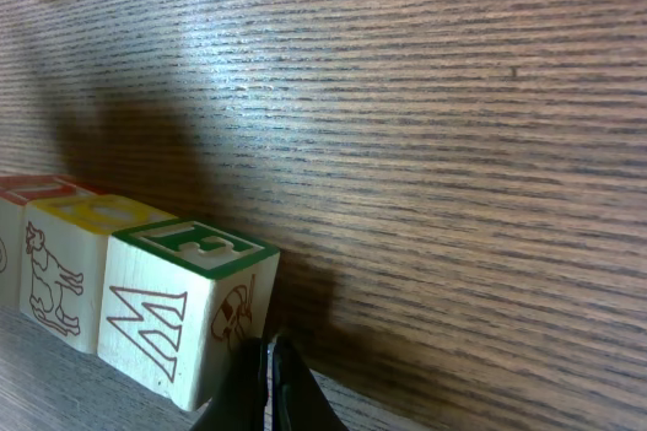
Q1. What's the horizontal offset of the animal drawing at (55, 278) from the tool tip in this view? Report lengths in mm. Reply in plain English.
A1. Close to 48 mm left.

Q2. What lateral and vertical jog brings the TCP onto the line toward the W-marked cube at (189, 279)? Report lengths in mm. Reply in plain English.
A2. Shift 14 mm left and 28 mm up.

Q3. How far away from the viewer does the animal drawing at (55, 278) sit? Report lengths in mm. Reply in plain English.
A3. Looks like 90 mm.

